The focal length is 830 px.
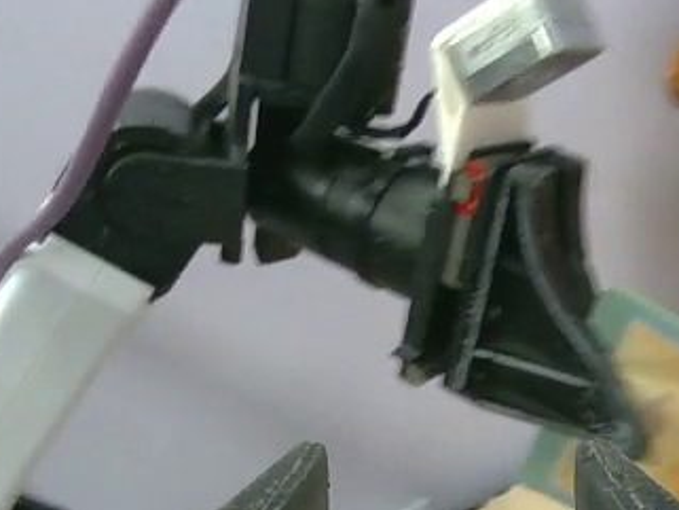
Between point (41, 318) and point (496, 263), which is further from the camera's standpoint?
point (41, 318)

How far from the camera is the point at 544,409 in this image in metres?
0.324

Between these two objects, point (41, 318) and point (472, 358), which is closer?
point (472, 358)

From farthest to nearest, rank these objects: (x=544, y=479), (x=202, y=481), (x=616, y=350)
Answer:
1. (x=202, y=481)
2. (x=544, y=479)
3. (x=616, y=350)

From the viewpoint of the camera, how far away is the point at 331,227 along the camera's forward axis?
34.8cm

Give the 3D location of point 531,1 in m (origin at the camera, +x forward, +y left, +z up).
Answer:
(0.280, -0.064, 0.083)

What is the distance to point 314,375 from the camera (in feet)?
2.516

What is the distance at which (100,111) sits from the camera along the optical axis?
34.3 cm

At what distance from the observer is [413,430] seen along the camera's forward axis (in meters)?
0.804

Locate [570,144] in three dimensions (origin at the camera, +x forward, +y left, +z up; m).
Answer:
(0.717, -0.200, 0.095)

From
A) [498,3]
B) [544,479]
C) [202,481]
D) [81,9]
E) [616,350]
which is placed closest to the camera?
[498,3]

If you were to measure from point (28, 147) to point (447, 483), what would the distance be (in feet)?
1.610

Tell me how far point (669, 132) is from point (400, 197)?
482mm

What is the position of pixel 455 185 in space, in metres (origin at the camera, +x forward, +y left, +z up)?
(0.302, -0.042, 0.025)

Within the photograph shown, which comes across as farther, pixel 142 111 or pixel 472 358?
pixel 142 111

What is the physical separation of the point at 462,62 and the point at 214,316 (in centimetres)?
47.5

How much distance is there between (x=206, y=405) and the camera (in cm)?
76.4

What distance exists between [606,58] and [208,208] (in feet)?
1.524

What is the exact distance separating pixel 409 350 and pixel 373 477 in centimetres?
52.7

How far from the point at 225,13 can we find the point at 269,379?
1.022 feet

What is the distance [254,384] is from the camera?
2.500 feet

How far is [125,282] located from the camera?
1.174 feet

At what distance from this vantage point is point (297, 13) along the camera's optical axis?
340 mm
